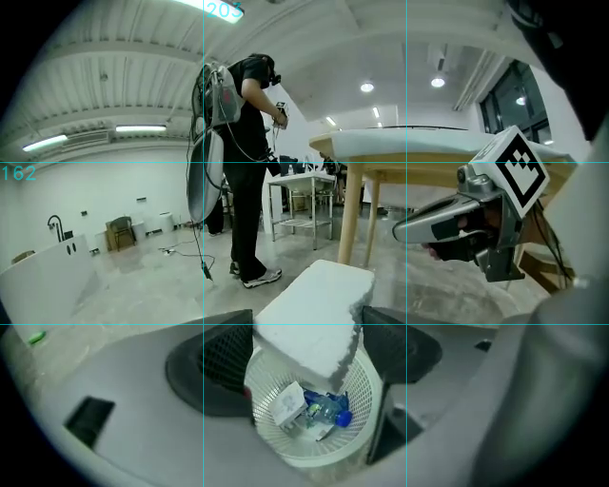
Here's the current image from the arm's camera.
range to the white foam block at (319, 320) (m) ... 0.08
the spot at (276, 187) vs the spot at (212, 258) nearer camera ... spot at (212, 258)
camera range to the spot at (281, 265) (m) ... 1.19
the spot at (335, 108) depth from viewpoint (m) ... 5.65
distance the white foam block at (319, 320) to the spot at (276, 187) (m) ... 2.23
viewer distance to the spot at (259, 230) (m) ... 2.39
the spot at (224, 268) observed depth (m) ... 1.14
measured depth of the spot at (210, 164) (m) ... 0.49
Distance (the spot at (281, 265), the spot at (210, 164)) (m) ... 0.90
